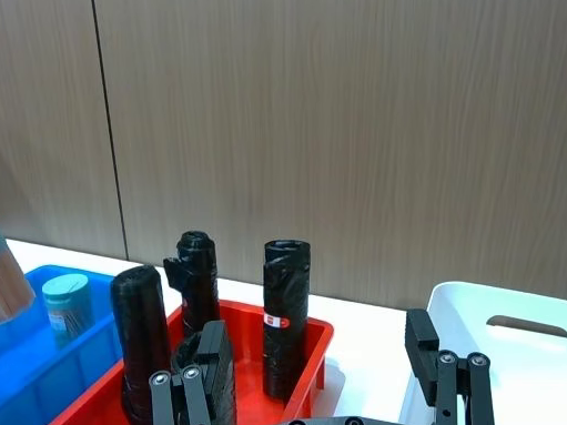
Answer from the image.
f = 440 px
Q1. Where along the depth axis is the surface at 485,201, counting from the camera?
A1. 52.5 cm

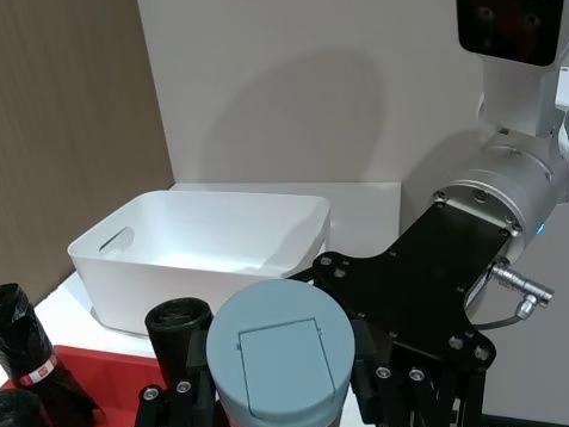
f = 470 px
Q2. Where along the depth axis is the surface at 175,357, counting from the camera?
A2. 33.8 cm

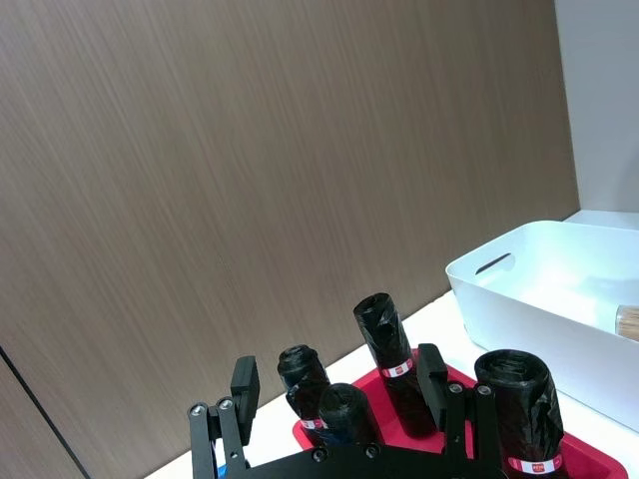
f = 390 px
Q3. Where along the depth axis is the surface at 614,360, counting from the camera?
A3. 35.4 cm

